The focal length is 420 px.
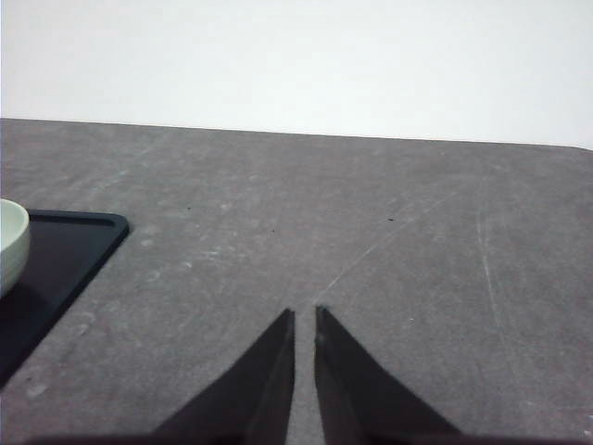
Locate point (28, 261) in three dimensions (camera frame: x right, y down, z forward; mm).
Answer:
(-241, 35, 367)

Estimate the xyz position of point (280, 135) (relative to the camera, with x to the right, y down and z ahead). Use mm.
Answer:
(-41, -146, 715)

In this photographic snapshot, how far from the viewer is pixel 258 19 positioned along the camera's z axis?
65.1cm

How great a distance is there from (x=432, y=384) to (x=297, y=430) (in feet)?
0.31

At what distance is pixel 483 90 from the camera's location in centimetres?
68.1

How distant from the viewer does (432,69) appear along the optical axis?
67.0 centimetres

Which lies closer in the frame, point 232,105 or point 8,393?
point 8,393

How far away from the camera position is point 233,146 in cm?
65.9

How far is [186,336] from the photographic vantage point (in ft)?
0.99

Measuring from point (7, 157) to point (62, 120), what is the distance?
180 mm

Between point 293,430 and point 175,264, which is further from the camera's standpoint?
point 175,264

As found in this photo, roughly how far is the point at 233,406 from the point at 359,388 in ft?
0.08

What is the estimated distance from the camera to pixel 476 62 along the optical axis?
0.66 m

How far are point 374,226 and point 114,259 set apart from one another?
10.24 inches

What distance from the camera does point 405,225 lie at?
1.494 feet

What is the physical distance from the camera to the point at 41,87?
0.72m

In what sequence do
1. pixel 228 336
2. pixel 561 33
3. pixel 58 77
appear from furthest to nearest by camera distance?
1. pixel 58 77
2. pixel 561 33
3. pixel 228 336

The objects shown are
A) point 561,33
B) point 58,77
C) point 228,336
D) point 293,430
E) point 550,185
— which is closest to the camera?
point 293,430

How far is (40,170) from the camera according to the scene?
550 mm

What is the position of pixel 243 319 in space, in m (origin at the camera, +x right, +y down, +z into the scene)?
(-0.047, 0.075, 0.320)

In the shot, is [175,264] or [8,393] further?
[175,264]

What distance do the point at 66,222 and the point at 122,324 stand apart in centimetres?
17.5

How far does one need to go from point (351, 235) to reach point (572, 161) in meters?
0.44
